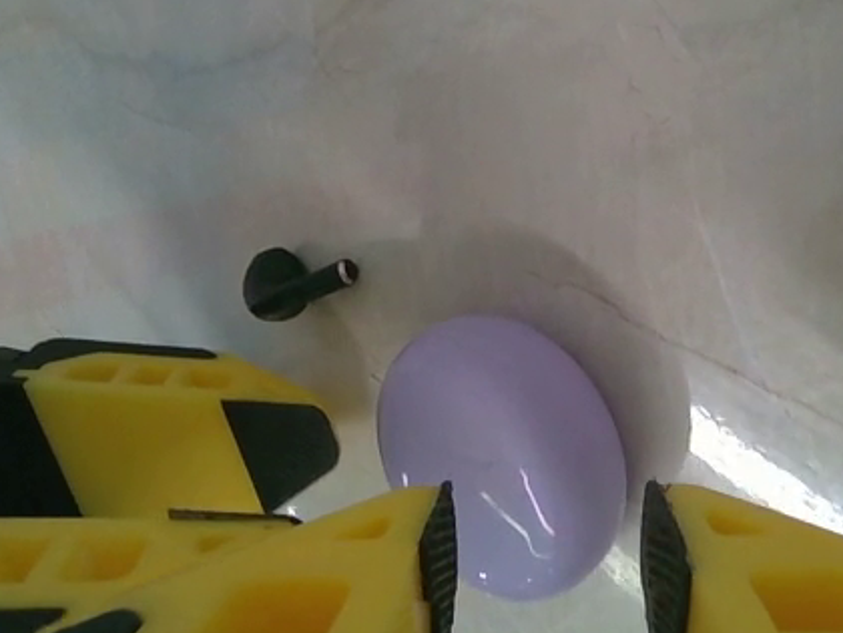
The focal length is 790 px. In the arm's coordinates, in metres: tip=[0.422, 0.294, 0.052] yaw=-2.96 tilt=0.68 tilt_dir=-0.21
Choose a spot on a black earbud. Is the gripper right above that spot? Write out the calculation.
Black earbud: pixel (277, 286)
Spot straight below the gripper: (694, 408)
Gap right in the picture: about -0.099 m
Gap up in the picture: about 0.005 m
Picture right, in the arm's axes = (cos(yaw), sin(yaw)) = (cos(-2.96), sin(-2.96)) = (-0.984, -0.181)
Picture up, in the arm's axes = (-sin(yaw), cos(yaw)) = (0.181, -0.984)
Move = gap right * picture right + gap up * picture up = -0.099 * (-0.984, -0.181) + 0.005 * (0.181, -0.984) = (0.098, 0.013) m
Goal = tip + move = (0.422, 0.294) + (0.098, 0.013) = (0.520, 0.307) m
Length of the move = sqrt(0.098^2 + 0.013^2) = 0.099 m
Lined up (within 0.02 m)? 0.099 >= 0.02, so no
